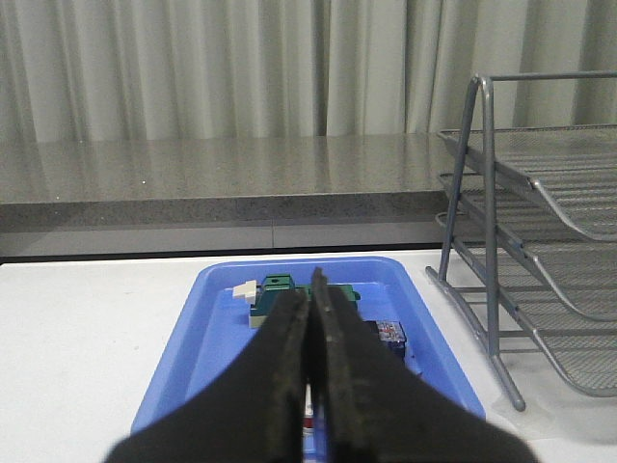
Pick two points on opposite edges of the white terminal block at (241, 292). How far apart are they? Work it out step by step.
True size: about 2.8 cm
Endpoints: (232, 292), (256, 292)
Apparent size = 256 - 232 = 24 px
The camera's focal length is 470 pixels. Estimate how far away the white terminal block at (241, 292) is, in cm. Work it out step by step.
Distance = focal length * true size / apparent size = 470 * 2.8 / 24 = 54.8 cm
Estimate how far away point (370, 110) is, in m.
1.267
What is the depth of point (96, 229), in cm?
72.2
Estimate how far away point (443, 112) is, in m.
1.297
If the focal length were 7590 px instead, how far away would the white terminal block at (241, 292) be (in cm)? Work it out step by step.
Distance = focal length * true size / apparent size = 7590 * 2.8 / 24 = 885.5 cm
